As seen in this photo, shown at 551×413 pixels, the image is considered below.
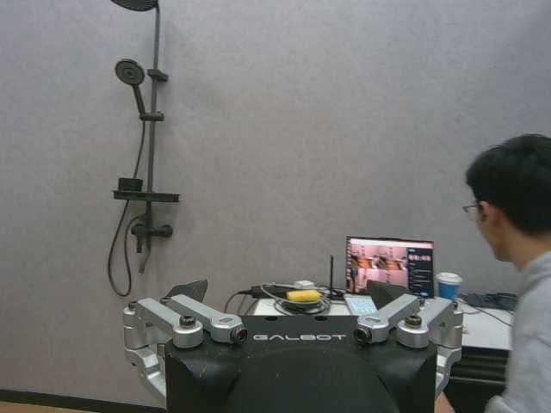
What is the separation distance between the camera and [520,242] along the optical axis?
0.663 m

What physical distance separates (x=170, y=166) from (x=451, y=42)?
1350 millimetres

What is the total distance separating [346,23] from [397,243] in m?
0.974

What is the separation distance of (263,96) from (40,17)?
3.813ft

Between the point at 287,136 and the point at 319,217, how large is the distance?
1.291 feet

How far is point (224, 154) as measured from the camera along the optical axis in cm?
156.0

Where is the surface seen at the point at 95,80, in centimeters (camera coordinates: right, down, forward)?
(-84.4, -61.6, 160.4)

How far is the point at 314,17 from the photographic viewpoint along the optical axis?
1489 mm

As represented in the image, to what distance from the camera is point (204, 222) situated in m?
1.585

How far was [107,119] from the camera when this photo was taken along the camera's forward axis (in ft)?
5.270

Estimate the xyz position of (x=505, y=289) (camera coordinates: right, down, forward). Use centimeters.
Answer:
(100.8, 34.9, 145.4)

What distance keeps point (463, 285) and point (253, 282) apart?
927 millimetres

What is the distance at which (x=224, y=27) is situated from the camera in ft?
5.027

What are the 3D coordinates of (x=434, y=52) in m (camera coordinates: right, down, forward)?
(0.694, -0.672, 1.443)

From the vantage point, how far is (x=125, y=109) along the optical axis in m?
1.595

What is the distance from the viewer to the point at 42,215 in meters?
1.662

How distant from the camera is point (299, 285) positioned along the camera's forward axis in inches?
56.46

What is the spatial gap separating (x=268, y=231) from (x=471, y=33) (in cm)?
121.6
